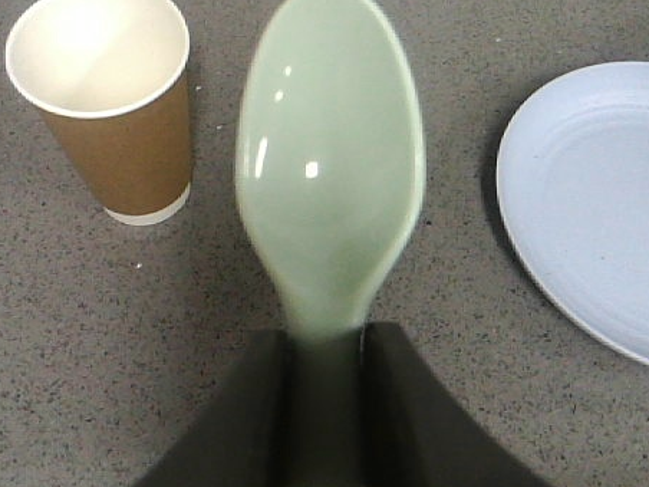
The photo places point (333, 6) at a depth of 12 centimeters.
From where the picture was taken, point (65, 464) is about 37 centimeters away.
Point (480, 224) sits 45 centimeters from the camera.
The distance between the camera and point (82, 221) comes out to 44 centimeters.
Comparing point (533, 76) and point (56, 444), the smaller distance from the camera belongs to point (56, 444).
